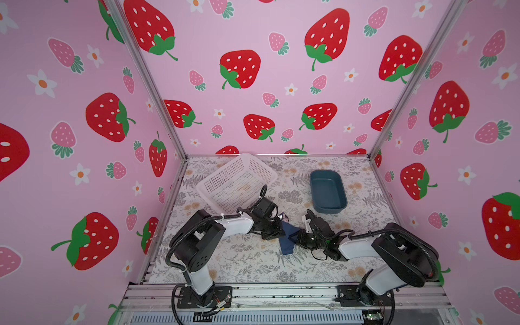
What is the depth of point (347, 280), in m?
0.791
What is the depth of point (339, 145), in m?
1.227
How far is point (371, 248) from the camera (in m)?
0.538
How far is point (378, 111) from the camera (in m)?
1.061
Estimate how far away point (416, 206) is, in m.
0.911
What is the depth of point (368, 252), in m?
0.565
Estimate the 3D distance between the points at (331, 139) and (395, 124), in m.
0.332
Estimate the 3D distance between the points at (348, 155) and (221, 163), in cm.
81.7
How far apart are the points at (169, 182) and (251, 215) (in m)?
0.699
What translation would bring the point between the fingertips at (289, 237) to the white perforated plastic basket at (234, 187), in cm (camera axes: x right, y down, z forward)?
-28.5, -21.6, 18.0
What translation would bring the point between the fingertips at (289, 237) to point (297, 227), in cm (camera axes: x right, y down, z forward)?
3.9, -3.6, 2.9
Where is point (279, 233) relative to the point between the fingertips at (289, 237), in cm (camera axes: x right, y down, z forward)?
-5.1, -4.5, -8.0
